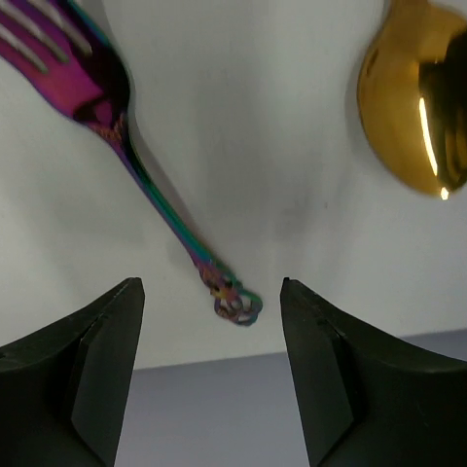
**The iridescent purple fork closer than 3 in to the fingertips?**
no

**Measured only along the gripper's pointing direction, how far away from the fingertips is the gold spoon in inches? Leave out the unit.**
0.5

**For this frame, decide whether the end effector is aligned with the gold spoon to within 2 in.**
no

